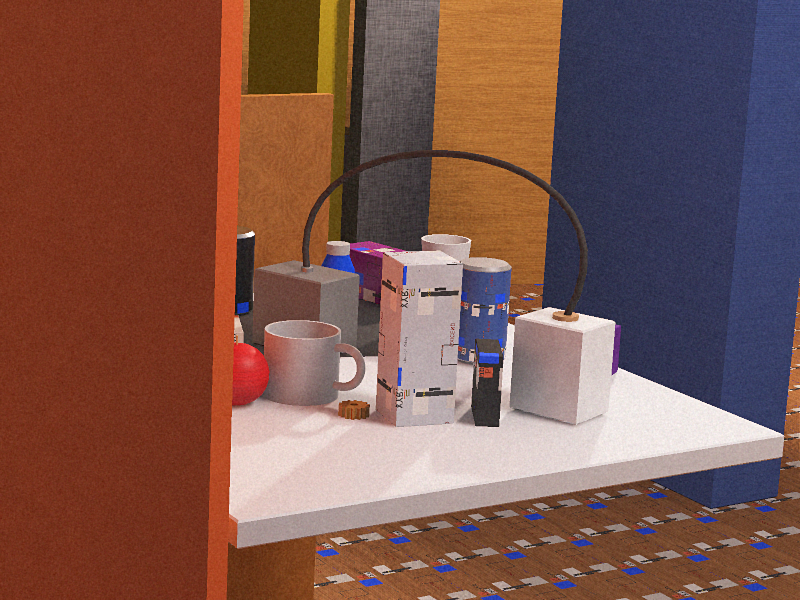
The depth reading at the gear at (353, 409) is 1.97 meters.
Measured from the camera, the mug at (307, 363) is 2.00 meters away.
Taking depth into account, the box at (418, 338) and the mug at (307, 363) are 0.14 meters apart.
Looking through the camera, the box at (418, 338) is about 1.94 meters away.
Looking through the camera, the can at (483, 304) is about 2.19 meters away.
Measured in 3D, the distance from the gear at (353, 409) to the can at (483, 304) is 0.29 meters.
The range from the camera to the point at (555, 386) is 1.99 meters.
